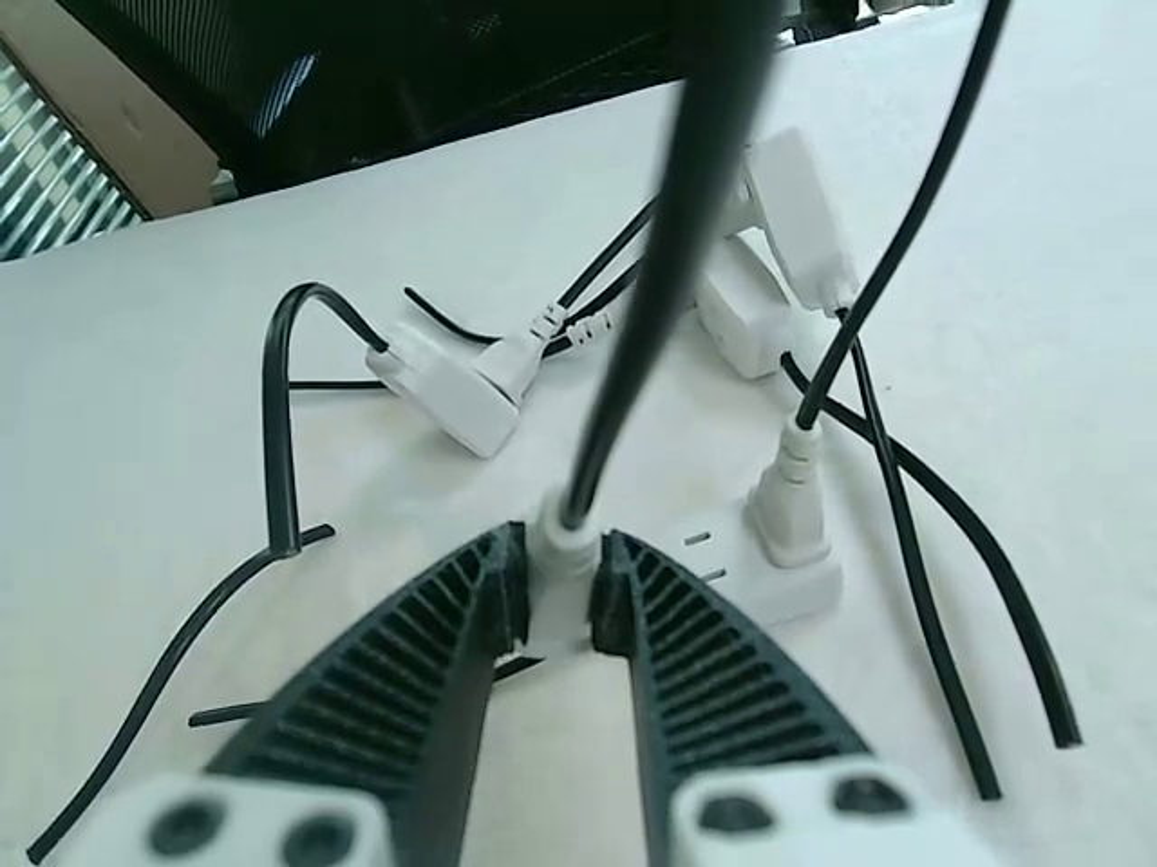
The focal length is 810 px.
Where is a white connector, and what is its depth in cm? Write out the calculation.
Pixel: (564, 555)
Edges: (531, 573), (594, 574)
Size in pixels = √((594 - 531)² + (574 - 573)²) = 63 px
True size ≈ 1.0 cm
Distance = focal length × true size / size in pixels = 810 × 1.0 / 63 = 12.9 cm
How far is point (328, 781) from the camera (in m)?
0.080
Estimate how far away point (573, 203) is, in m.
0.358
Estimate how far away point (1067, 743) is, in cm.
17.1
